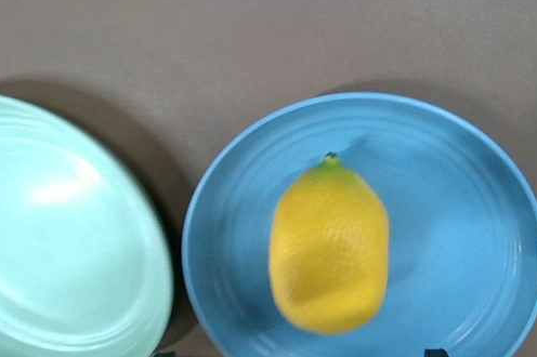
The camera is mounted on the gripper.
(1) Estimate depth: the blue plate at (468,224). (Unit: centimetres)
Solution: 22.6 cm
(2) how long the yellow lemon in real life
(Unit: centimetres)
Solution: 9.0 cm
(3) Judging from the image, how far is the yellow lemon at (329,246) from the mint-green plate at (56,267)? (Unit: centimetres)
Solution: 19.6 cm
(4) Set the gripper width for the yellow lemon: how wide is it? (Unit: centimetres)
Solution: 5.7 cm
